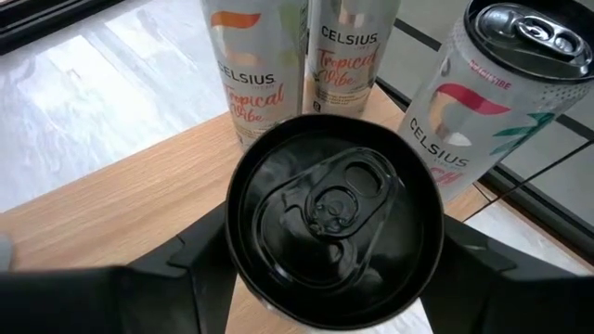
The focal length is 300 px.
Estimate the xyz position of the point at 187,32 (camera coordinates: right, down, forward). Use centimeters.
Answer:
(-14.8, -18.4, 40.5)

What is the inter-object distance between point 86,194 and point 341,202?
0.817ft

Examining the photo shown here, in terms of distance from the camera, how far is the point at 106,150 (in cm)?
31.9

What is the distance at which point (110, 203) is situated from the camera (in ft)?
0.802

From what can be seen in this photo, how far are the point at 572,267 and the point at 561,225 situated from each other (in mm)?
38

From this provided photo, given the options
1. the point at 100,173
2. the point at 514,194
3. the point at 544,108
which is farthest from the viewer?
the point at 514,194

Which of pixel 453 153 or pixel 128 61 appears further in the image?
pixel 128 61

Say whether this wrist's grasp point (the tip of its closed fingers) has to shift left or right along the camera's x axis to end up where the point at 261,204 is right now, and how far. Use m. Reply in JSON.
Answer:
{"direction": "left", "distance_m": 0.021}

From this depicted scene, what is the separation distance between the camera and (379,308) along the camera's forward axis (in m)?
0.077

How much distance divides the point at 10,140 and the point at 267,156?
0.382 meters

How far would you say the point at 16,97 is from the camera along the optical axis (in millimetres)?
350

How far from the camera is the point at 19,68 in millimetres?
372

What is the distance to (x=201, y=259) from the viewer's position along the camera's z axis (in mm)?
65

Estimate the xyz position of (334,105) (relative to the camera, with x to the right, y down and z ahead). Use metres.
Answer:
(0.031, -0.050, 0.242)

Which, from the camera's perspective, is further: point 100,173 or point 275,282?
point 100,173

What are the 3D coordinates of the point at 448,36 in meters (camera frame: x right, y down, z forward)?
(0.071, -0.061, 0.139)

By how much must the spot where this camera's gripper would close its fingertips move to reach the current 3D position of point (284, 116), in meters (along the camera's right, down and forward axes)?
(-0.019, -0.053, 0.098)

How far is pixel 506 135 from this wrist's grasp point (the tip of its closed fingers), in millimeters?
97

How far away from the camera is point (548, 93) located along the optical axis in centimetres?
11.4

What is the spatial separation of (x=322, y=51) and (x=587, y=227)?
0.300 m

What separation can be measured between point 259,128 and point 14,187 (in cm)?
27.5

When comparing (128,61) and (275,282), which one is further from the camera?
(128,61)

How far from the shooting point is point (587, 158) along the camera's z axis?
1.269 metres

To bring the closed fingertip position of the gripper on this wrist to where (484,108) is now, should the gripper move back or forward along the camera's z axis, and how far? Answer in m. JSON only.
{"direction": "forward", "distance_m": 0.020}

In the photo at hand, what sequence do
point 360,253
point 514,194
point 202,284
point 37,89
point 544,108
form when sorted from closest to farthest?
point 202,284
point 360,253
point 544,108
point 514,194
point 37,89

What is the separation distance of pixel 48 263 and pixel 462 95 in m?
0.295

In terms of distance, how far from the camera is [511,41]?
0.402ft
